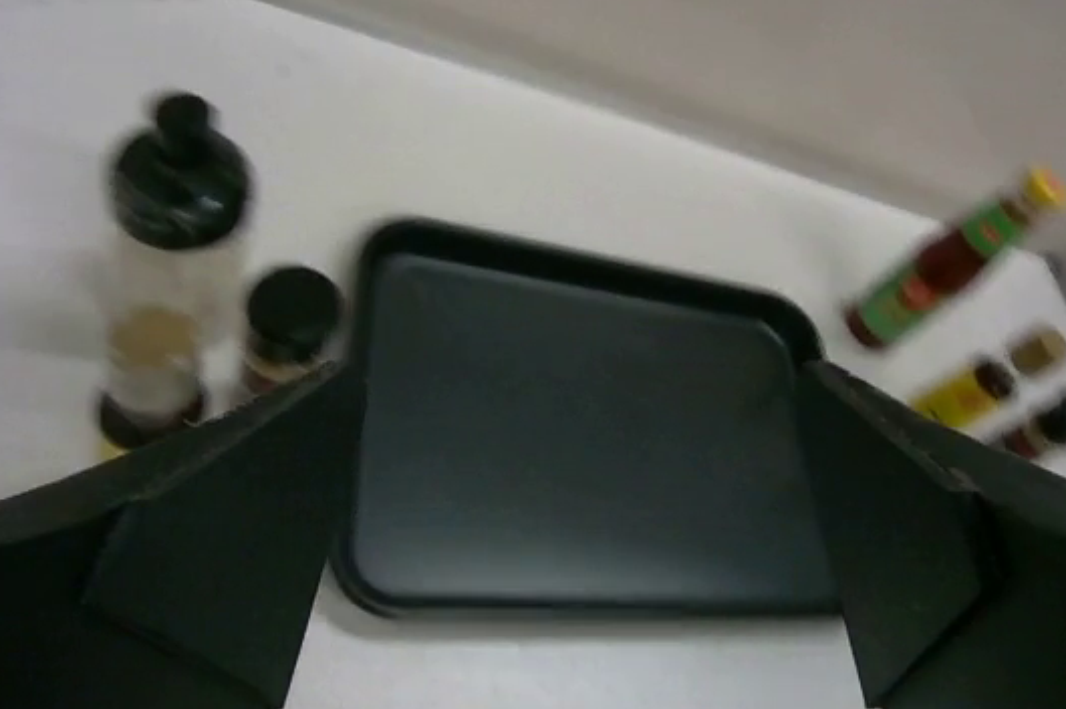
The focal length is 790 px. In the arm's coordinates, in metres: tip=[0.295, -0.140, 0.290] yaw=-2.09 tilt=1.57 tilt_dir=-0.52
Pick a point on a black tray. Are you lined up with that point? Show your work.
Black tray: pixel (579, 432)
Spot straight below the gripper: (308, 692)
Gap right in the picture ≈ 0.125 m
Gap up in the picture ≈ 0.158 m
Picture right, in the arm's axes = (cos(yaw), sin(yaw)) = (cos(-2.09), sin(-2.09)) = (-0.496, -0.868)
Picture up, in the arm's axes = (-sin(yaw), cos(yaw)) = (0.868, -0.496)
Move = gap right · picture right + gap up · picture up = 0.125 · (-0.496, -0.868) + 0.158 · (0.868, -0.496) = (0.075, -0.187) m
Goal = tip + move = (0.295, -0.140) + (0.075, -0.187) = (0.370, -0.327) m
Length of the move = √(0.075² + (-0.187)²) = 0.201 m
Lined up (within 0.02 m)? 0.201 ≥ 0.02, so no
